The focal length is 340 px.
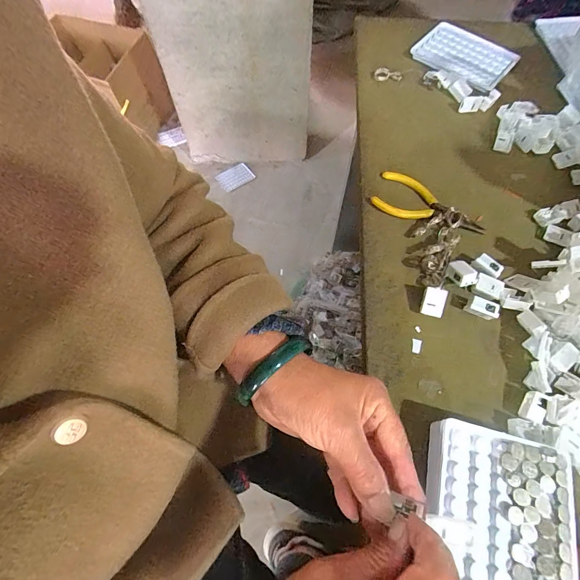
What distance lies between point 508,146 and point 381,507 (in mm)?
427

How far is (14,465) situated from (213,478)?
18.1cm

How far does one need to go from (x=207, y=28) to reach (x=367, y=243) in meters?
0.819

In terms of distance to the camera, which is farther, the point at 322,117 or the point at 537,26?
the point at 322,117

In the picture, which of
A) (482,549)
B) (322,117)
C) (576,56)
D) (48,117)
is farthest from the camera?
(322,117)

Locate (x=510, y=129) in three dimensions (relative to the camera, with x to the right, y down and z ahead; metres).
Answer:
(0.269, -0.196, 0.416)

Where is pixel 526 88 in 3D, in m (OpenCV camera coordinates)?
(0.312, -0.266, 0.448)

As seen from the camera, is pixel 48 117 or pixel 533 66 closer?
pixel 48 117

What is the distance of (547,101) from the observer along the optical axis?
1.447 ft

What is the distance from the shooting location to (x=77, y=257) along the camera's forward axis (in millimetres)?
172

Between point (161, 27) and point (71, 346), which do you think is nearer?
point (71, 346)

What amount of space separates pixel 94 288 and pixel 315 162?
3.922 ft

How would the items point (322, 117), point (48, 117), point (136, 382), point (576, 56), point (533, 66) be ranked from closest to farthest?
point (48, 117) < point (136, 382) < point (576, 56) < point (533, 66) < point (322, 117)

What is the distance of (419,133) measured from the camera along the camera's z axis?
1.410 ft

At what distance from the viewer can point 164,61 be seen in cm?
94.9

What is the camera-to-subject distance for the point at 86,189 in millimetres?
165

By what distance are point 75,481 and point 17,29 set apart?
7.96 inches

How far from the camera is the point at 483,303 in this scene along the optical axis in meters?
0.320

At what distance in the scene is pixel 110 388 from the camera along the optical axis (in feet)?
0.600

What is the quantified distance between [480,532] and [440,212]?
289 mm

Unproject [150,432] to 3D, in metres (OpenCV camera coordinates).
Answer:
(-0.079, 0.080, 0.192)

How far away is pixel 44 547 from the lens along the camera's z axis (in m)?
0.147

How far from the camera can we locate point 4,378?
151mm
